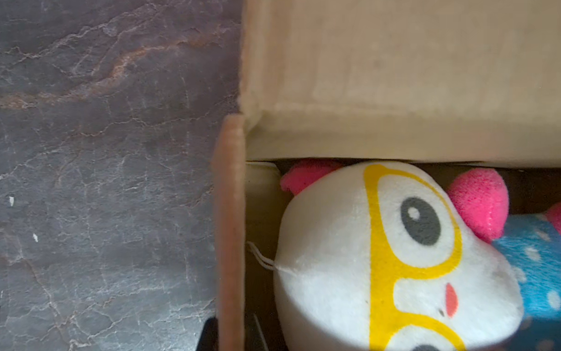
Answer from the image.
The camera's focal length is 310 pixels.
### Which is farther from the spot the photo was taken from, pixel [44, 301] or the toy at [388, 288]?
pixel [44, 301]

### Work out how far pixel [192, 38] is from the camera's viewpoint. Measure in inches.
8.6

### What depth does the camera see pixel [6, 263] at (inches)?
7.4

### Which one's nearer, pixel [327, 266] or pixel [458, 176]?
pixel [327, 266]

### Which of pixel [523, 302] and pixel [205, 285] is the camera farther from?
pixel [205, 285]

